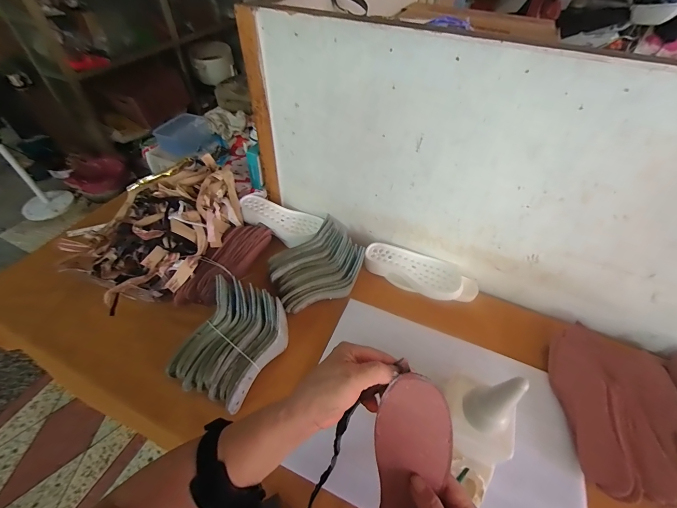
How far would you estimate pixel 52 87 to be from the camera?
165.5 centimetres

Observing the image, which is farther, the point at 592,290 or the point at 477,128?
the point at 592,290

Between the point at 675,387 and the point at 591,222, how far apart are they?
376 millimetres

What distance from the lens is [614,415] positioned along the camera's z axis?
1.825 ft

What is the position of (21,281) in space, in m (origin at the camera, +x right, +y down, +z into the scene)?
(-0.768, 0.067, 0.755)

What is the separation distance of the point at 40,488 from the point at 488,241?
5.301 feet

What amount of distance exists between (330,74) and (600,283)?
0.71 metres

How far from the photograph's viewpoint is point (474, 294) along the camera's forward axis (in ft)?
2.55

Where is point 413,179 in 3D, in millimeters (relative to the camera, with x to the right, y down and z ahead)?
(167, -165, 690)

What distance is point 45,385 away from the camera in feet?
4.14

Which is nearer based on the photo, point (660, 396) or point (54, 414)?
point (660, 396)

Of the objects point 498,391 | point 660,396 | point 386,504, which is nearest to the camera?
point 386,504

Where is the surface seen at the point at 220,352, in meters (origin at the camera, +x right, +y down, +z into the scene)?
(-0.237, 0.198, 0.626)

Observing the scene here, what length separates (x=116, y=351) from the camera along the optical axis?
73.3 centimetres

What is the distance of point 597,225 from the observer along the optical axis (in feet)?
1.90

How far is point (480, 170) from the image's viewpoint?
61.8 centimetres

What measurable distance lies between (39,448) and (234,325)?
1109mm

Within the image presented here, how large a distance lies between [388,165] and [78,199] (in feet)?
6.73

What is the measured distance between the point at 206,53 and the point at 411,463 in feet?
9.14

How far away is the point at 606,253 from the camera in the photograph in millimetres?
606

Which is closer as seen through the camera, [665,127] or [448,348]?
[665,127]

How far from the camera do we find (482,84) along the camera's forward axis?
509mm

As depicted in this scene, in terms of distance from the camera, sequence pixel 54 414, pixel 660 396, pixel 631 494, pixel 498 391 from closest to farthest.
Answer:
pixel 498 391, pixel 631 494, pixel 660 396, pixel 54 414
